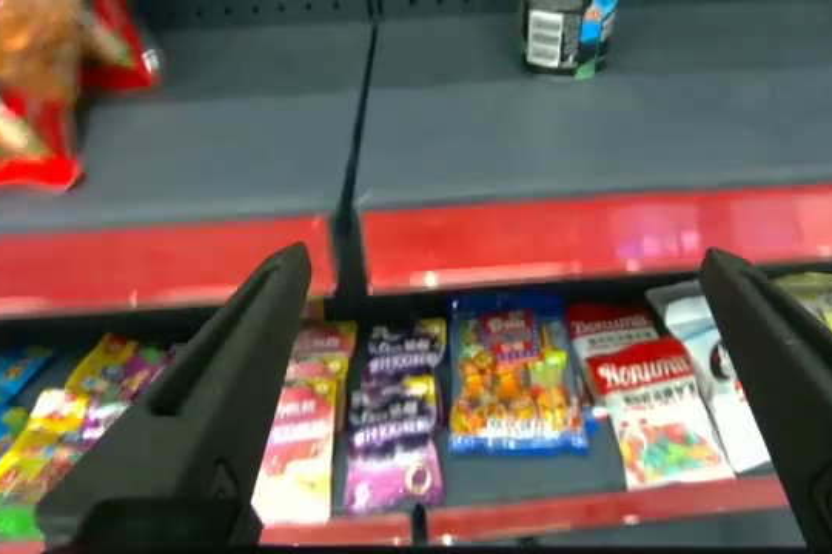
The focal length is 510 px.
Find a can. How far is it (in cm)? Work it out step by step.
Location: (566, 25)
Endpoints: (521, 40), (607, 40)
Apparent size = 607 - 521 = 86 px
Real size ≈ 5.8 cm
Depth = focal length * real size / apparent size = 510 * 5.8 / 86 = 34.4 cm
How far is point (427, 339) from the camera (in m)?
0.663
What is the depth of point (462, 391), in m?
0.596
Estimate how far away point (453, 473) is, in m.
0.557
